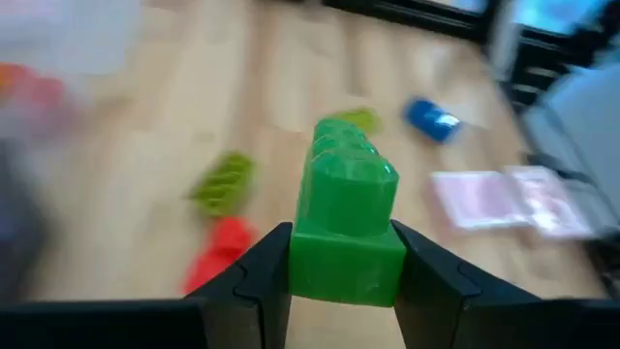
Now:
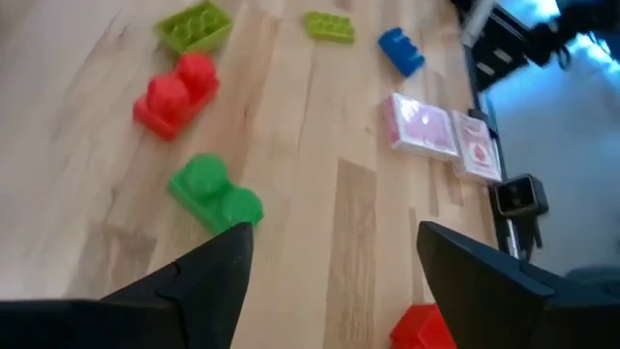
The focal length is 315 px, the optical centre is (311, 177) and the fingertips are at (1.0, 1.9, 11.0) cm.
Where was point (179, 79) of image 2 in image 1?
[221, 255]
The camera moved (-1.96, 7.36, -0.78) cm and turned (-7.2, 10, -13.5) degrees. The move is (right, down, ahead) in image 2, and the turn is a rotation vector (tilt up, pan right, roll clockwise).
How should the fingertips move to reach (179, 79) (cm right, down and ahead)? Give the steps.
Match in image 1: (221, 255)
Lens distortion: small
With the camera's turn undone = (221, 255) rotated by (7.2, -10, 13.5) degrees = (148, 188)
Disparity in y = 188 - 79 = 109 px
Pixels from centre = 188 - 177 = 11 px
Depth = (focal length × move down - pixels from centre × move ahead) / disparity = (315 × 7.36 - 11 × (-0.78)) / 109 = (2318.4 - (-8.58)) / 109 = 2326.98 / 109 = 21.3 cm
Right of the camera = (x - centre x) × depth / focal length = (179 - 311) × 21.3 / 315 = -8.9 cm
Down from the camera = (y - centre y) × depth / focal length = (79 - 177) × 21.3 / 315 = -6.6 cm
Offset = (right, down, depth) - fingertips = (-8.9, -6.6, 21.3) - (1.0, 1.9, 11.0) = (-9.9, -8.5, 10.3) cm
Between the fingers? no
